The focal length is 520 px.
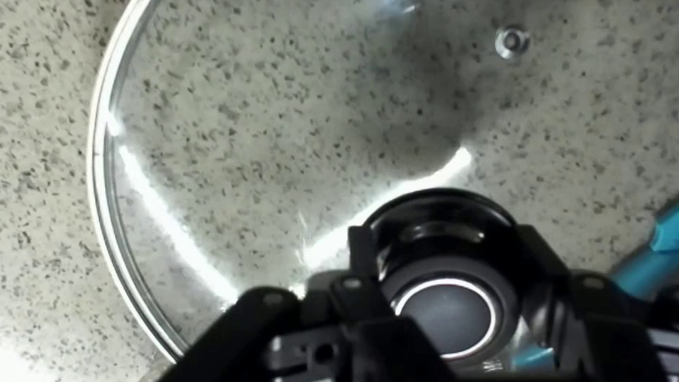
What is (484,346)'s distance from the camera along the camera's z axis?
154 millimetres

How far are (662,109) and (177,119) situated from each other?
0.215 meters

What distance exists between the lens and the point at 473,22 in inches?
8.55

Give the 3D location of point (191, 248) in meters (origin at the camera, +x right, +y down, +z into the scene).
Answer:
(-0.076, 0.030, 0.271)

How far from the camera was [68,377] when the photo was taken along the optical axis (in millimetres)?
315

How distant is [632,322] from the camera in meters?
0.102

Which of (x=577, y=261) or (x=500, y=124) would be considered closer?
(x=500, y=124)

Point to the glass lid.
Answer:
(418, 124)

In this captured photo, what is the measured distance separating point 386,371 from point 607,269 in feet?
0.710

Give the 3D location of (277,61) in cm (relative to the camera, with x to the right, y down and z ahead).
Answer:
(-2.7, -5.5, 22.9)

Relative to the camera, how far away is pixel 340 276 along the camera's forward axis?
132 millimetres

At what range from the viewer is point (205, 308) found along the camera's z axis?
0.288 metres

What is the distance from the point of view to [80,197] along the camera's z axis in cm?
26.2

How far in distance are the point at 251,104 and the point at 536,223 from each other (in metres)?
0.147

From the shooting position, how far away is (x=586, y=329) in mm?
101

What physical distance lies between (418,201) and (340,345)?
62mm

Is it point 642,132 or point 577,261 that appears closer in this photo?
point 642,132

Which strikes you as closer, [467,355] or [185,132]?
[467,355]
